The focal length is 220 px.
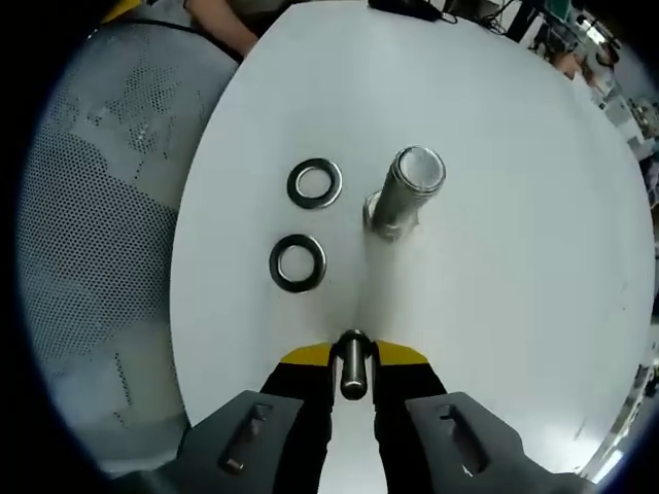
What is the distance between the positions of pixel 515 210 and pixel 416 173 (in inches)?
4.90

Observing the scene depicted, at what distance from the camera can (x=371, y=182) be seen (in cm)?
13.3

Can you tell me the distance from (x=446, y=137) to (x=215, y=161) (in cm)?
17.9

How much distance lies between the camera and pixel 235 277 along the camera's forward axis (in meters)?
0.13

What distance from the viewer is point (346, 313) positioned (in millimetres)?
124

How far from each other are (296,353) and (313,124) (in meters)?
0.15

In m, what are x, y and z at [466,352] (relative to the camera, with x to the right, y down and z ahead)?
(0.081, 0.070, 0.117)

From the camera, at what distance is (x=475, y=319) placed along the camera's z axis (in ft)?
0.39

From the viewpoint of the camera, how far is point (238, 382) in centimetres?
11.9

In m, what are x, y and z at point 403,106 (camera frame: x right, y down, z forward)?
(0.045, -0.110, 0.141)

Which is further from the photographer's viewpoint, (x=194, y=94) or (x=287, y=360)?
(x=194, y=94)

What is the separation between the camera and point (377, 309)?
123mm

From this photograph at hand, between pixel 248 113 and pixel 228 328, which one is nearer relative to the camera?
pixel 228 328

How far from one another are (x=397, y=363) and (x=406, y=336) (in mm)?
42

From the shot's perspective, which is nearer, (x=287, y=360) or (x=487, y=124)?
(x=287, y=360)

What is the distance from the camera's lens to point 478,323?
0.12m

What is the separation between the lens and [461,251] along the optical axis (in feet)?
0.41

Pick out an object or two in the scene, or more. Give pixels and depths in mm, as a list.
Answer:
- washer (300, 285): 125 mm
- threaded stud (405, 192): 70 mm
